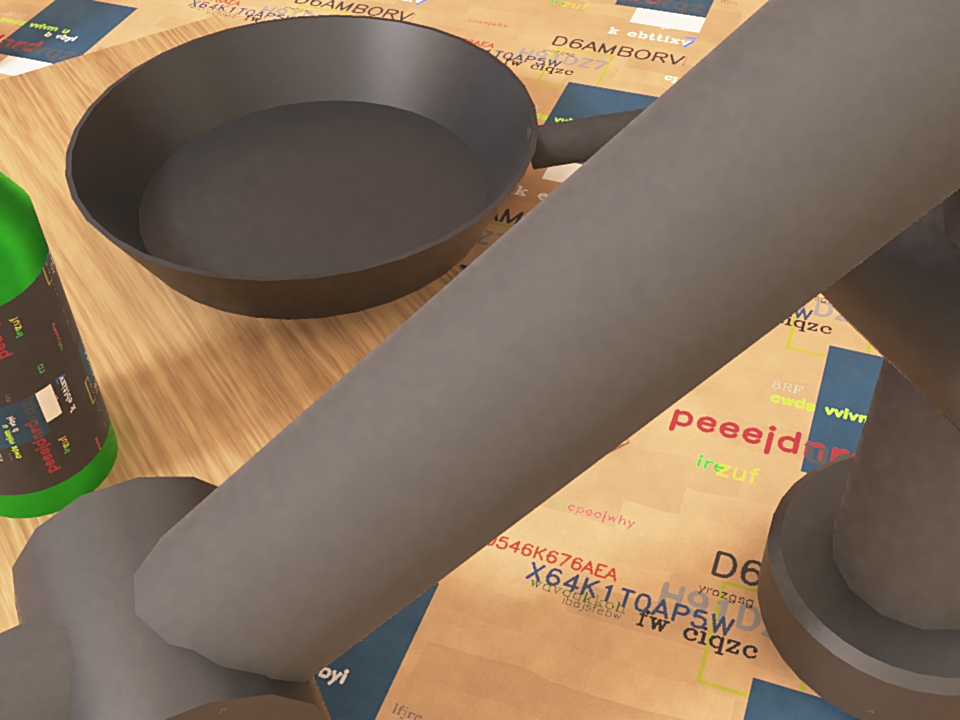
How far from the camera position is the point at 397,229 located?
1.990ft

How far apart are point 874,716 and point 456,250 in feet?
0.914

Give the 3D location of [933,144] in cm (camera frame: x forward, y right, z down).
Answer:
(24.5, 9.5, -4.5)

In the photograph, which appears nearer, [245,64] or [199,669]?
[199,669]

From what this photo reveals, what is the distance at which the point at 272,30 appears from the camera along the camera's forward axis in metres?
0.684

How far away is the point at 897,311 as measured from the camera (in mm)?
320

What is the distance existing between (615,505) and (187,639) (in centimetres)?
20.9

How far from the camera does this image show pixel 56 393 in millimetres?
451

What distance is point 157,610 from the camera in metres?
0.328

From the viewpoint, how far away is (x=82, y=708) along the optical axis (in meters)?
0.319

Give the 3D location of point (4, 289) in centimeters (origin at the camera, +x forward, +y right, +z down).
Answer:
(41.0, -16.6, -2.5)

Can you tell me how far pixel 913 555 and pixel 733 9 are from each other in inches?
19.63

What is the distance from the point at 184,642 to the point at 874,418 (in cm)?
21.8

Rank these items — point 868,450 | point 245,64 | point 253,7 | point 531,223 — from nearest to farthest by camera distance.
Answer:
point 531,223, point 868,450, point 245,64, point 253,7

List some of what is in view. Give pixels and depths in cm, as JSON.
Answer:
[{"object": "pan", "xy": [312, 161], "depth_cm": 65.2}]

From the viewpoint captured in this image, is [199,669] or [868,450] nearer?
[199,669]

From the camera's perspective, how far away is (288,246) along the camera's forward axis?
1.964ft

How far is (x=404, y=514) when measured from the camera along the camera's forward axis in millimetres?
296
